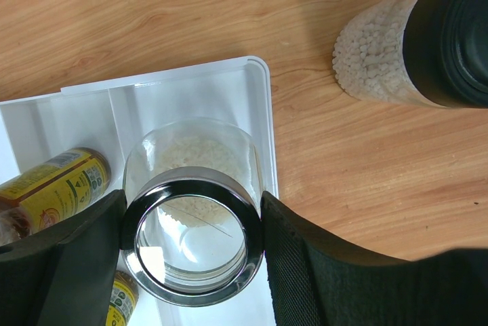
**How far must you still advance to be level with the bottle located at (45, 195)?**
0.6 cm

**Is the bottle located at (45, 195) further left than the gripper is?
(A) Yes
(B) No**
A

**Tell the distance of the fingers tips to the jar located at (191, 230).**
1.8 cm

